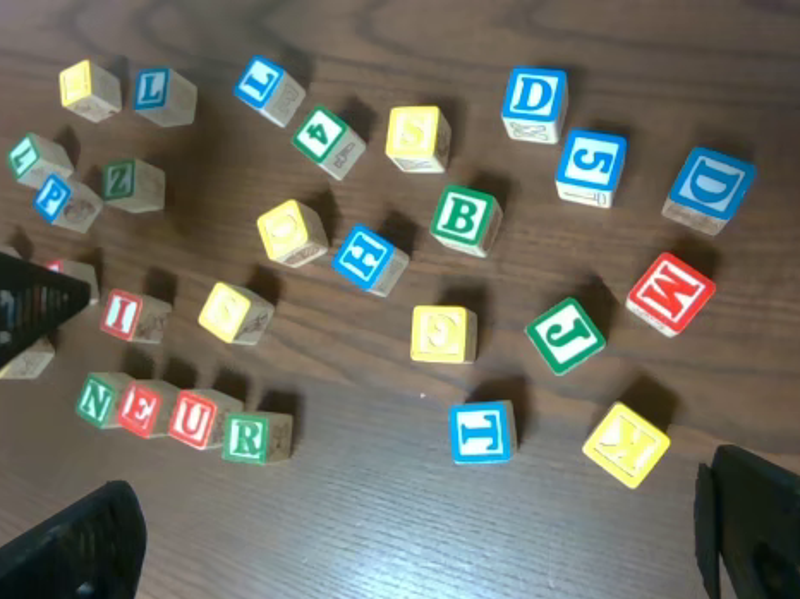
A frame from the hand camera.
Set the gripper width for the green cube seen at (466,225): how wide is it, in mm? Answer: About 36mm
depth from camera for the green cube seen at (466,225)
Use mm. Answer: About 307mm
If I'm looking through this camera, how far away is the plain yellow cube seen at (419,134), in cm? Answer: About 32.4cm
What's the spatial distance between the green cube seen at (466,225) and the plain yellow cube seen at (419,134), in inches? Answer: About 2.5in
